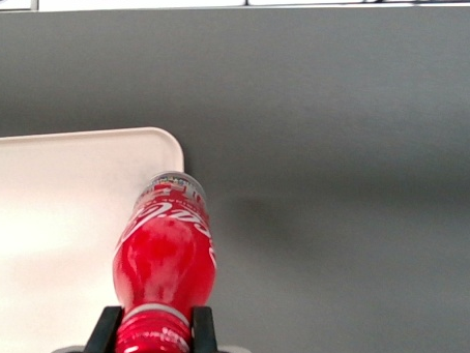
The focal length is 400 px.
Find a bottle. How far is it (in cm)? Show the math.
Pixel: (163, 265)
Endpoints: (115, 290), (211, 292)
Apparent size = √((211 - 115)² + (292 - 290)²) = 96 px
True size ≈ 4.2 cm
Depth = focal length · true size / apparent size = 400 · 4.2 / 96 = 17.5 cm
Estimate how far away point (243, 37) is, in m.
0.419
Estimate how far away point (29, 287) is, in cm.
43.3
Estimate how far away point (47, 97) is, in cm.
43.6
